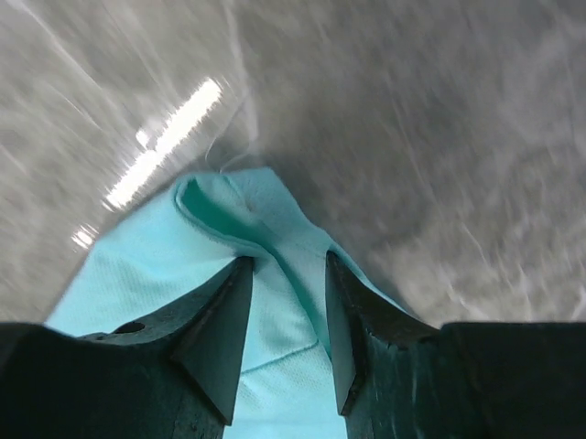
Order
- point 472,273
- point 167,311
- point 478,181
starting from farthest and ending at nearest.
point 472,273
point 478,181
point 167,311

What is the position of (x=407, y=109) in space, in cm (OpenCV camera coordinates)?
(3.5, -3.6, 11.7)

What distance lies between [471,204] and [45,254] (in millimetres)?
179

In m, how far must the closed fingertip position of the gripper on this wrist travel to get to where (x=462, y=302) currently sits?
0.080

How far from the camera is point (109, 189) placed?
139mm

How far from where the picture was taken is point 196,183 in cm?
13.4

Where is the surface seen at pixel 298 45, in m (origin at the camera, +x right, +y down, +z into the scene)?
(0.000, -0.053, 0.109)

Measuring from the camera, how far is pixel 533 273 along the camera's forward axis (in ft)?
0.489

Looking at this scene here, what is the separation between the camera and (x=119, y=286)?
15.9 cm

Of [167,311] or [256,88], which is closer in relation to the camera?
[167,311]

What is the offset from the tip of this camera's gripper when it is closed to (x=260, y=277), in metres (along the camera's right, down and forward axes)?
(-0.012, 0.007, 0.004)

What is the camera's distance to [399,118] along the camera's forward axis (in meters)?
0.119

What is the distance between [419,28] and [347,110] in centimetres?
3.1

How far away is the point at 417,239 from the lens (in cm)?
14.3

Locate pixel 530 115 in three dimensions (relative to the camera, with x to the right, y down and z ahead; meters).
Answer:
(0.075, -0.033, 0.116)

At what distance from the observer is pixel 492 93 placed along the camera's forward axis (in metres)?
0.113

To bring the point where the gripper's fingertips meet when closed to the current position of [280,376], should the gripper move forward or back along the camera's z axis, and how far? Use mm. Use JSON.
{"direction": "forward", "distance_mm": 34}

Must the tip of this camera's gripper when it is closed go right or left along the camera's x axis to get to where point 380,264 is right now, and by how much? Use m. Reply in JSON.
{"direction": "right", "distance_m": 0.039}

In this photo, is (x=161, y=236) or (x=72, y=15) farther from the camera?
(x=161, y=236)

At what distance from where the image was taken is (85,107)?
4.83 inches

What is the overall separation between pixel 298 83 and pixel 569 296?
5.76 inches

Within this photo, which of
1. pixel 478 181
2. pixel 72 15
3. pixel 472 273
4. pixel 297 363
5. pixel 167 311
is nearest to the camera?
pixel 167 311

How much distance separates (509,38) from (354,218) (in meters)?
0.075

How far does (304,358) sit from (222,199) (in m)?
0.092

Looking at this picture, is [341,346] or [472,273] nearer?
[341,346]

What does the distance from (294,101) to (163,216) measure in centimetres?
6.6

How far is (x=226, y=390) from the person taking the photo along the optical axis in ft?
0.330
